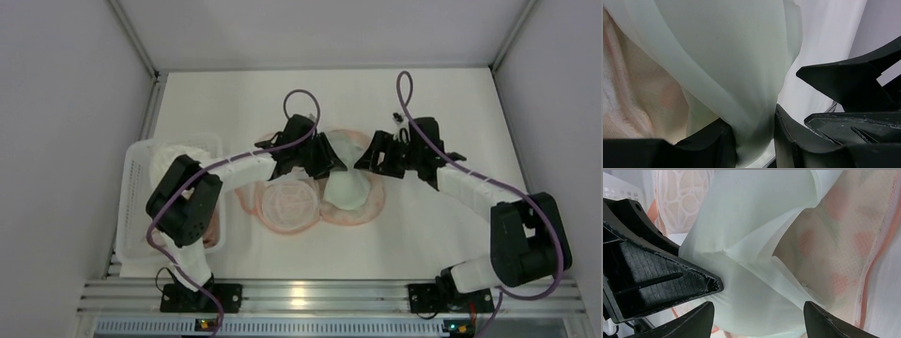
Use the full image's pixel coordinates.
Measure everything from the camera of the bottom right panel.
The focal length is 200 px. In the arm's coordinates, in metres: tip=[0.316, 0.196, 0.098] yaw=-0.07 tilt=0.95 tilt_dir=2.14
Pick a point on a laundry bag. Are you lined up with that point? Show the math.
Laundry bag: at (843, 241)
Spot straight below the gripper: (776, 298)
Error right in the picture ≈ 0.036 m
Error up in the picture ≈ 0.050 m
Picture right, in the arm's axes = (cos(yaw), sin(yaw)) = (cos(-0.07), sin(-0.07)) = (0.998, -0.070)
Picture up, in the arm's axes = (-sin(yaw), cos(yaw)) = (0.070, 0.998)
Move = error right · picture right + error up · picture up = 0.036 · (0.998, -0.070) + 0.050 · (0.070, 0.998) = (0.039, 0.047) m
New position = tip + move = (0.316, 0.196) + (0.039, 0.047) = (0.355, 0.243) m
Length of the move = √(0.039² + 0.047²) = 0.061 m
Lined up (within 0.02 m)? 0.061 ≥ 0.02, so no
